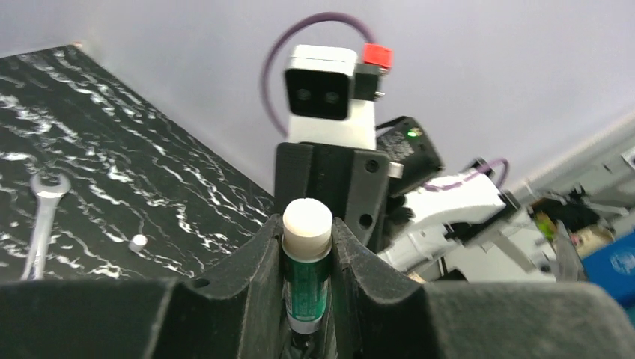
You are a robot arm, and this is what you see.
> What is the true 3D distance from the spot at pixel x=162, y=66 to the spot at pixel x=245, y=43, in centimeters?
about 21.5 cm
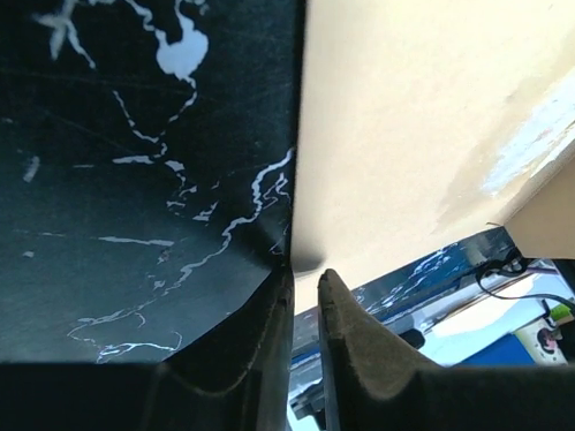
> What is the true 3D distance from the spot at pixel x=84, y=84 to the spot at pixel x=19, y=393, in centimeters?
about 3.3 cm
